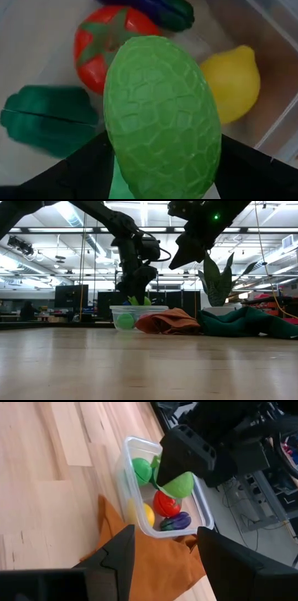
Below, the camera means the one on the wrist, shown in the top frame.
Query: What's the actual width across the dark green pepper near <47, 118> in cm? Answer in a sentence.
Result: I'd estimate 5.4 cm.
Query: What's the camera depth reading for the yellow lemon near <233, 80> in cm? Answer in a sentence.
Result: I'd estimate 13.5 cm.
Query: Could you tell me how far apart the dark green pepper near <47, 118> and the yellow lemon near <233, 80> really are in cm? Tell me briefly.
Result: Approximately 10.7 cm.
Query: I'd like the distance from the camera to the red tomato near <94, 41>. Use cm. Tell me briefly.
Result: Depth: 11.9 cm.
